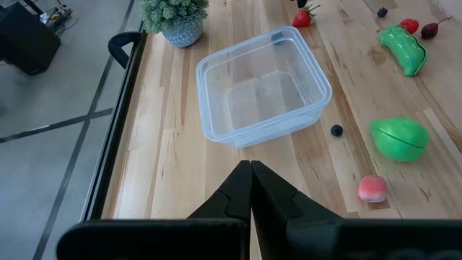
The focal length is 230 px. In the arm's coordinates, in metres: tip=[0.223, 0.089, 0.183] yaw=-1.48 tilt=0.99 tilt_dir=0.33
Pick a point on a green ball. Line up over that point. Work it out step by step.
Green ball: pixel (400, 134)
Going straight down, the gripper lands at: (301, 241)
Gap right in the image ≈ 0.121 m
Gap up in the image ≈ 0.089 m
Image right, in the arm's axes = (cos(yaw), sin(yaw)) = (cos(-1.48), sin(-1.48)) = (0.091, -0.996)
Image up, in the arm's axes = (-sin(yaw), cos(yaw)) = (0.996, 0.091)
Move = gap right * image right + gap up * image up = 0.121 * (0.091, -0.996) + 0.089 * (0.996, 0.091) = (0.100, -0.112) m
New position = tip + move = (0.223, 0.089) + (0.100, -0.112) = (0.323, -0.023) m
Length of the move = sqrt(0.100^2 + (-0.112)^2) = 0.150 m
Already lined up (within 0.02 m)? 0.150 >= 0.02, so no
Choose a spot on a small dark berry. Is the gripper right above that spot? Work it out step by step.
Small dark berry: pixel (337, 129)
Going straight down, the gripper lands at: (301, 241)
Gap right in the image ≈ 0.068 m
Gap up in the image ≈ 0.130 m
Image right, in the arm's axes = (cos(yaw), sin(yaw)) = (cos(-1.48), sin(-1.48)) = (0.091, -0.996)
Image up, in the arm's axes = (-sin(yaw), cos(yaw)) = (0.996, 0.091)
Move = gap right * image right + gap up * image up = 0.068 * (0.091, -0.996) + 0.130 * (0.996, 0.091) = (0.136, -0.056) m
New position = tip + move = (0.223, 0.089) + (0.136, -0.056) = (0.359, 0.033) m
Length of the move = sqrt(0.136^2 + (-0.056)^2) = 0.147 m
Lined up (within 0.02 m)? 0.147 >= 0.02, so no
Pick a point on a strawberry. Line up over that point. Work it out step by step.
Strawberry: pixel (302, 20)
Going straight down, the gripper lands at: (301, 241)
Gap right in the image ≈ 0.063 m
Gap up in the image ≈ 0.366 m
Image right, in the arm's axes = (cos(yaw), sin(yaw)) = (cos(-1.48), sin(-1.48)) = (0.091, -0.996)
Image up, in the arm's axes = (-sin(yaw), cos(yaw)) = (0.996, 0.091)
Move = gap right * image right + gap up * image up = 0.063 * (0.091, -0.996) + 0.366 * (0.996, 0.091) = (0.370, -0.029) m
New position = tip + move = (0.223, 0.089) + (0.370, -0.029) = (0.593, 0.060) m
Length of the move = sqrt(0.370^2 + (-0.029)^2) = 0.371 m
Already lined up (within 0.02 m)? 0.371 >= 0.02, so no
